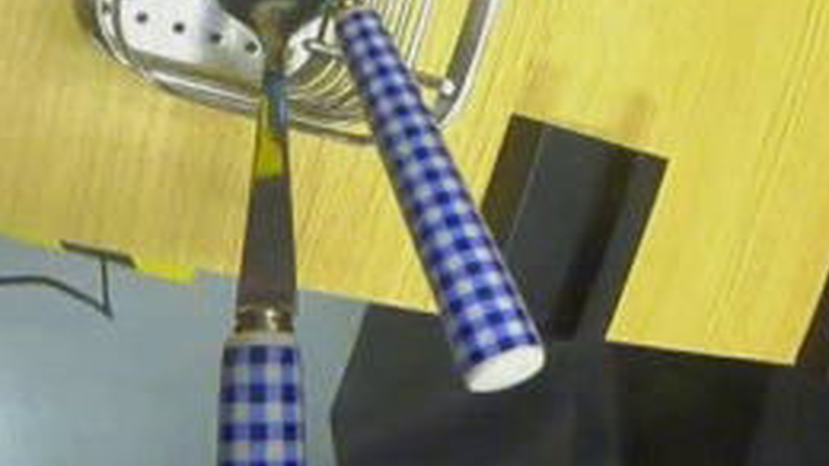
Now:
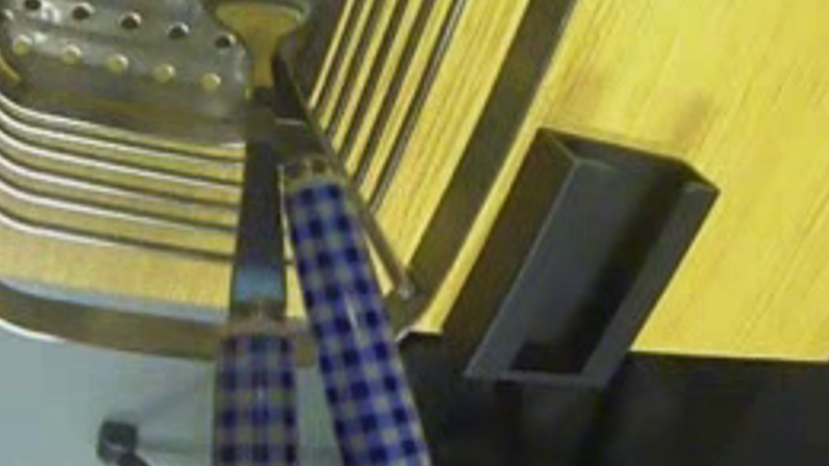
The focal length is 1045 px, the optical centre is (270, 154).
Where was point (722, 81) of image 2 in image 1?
[655, 80]
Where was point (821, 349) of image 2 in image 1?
[784, 348]
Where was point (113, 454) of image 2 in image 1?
out of view
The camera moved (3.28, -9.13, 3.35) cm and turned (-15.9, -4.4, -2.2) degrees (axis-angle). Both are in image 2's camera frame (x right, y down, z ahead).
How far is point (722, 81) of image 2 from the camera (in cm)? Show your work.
In image 1: (655, 80)
Lens distortion: too large to triangulate
Depth by eye ≈ 27.6 cm
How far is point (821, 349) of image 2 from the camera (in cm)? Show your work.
In image 1: (784, 348)
Lens distortion: too large to triangulate
Depth by eye ≈ 34.5 cm
